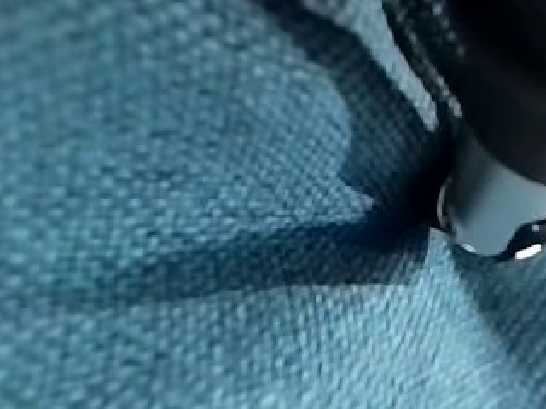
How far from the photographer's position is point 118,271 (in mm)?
78

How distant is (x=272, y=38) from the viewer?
80mm

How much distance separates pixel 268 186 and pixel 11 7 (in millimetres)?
39

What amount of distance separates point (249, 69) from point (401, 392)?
0.195 feet

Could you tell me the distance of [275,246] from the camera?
87mm

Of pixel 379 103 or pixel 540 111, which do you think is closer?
pixel 540 111

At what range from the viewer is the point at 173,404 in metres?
0.07

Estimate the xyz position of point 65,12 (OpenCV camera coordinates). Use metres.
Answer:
(-0.024, -0.023, 0.071)

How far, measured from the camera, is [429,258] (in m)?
0.10

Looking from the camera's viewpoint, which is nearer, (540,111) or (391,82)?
(540,111)

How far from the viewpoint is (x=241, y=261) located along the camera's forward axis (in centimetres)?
8.4

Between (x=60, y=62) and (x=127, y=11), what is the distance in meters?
0.01

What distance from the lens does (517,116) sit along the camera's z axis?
65 millimetres

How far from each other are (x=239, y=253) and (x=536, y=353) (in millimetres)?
61

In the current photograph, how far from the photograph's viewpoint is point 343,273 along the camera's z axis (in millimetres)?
90

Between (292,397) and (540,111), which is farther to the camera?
(292,397)

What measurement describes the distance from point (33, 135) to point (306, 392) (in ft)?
0.17

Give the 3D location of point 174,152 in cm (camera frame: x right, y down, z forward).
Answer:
(-1.3, -0.7, 8.0)

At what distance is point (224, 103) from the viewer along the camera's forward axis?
79 mm

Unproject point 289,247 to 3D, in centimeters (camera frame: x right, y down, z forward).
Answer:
(0.3, 0.7, 8.8)

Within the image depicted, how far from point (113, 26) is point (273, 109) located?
0.02 m
